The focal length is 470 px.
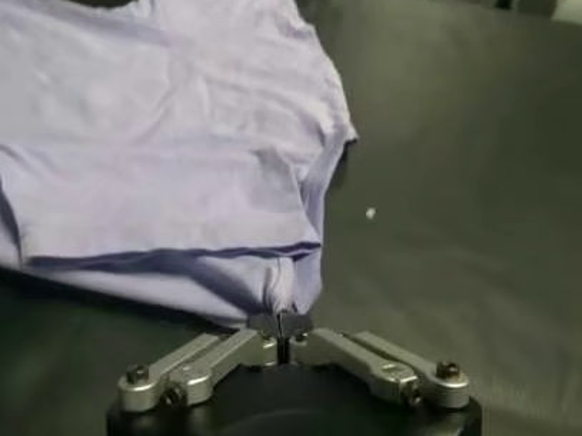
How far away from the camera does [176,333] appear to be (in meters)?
0.24

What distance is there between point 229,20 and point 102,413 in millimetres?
351

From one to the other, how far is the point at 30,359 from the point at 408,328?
0.620 feet

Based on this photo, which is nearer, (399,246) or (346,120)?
(399,246)

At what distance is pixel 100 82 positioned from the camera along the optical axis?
1.104ft

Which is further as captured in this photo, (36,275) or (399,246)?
(399,246)

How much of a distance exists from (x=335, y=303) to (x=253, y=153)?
0.364 feet

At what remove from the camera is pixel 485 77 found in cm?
44.2

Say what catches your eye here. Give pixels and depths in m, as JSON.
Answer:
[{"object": "shirt", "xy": [123, 125], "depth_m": 0.310}]

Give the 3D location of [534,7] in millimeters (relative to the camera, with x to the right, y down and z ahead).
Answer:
(1208, -1049, 2412)

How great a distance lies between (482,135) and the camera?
38.2 cm

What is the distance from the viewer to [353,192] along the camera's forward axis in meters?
0.32

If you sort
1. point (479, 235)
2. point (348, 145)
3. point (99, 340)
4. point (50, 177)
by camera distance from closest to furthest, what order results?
point (99, 340)
point (50, 177)
point (479, 235)
point (348, 145)

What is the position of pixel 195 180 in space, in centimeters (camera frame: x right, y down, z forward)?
(-5.9, -2.3, 28.4)

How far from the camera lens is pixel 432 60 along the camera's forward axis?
0.45 m

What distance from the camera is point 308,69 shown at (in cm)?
39.0

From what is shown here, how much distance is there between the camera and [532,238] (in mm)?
312

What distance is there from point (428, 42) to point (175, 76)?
263 mm
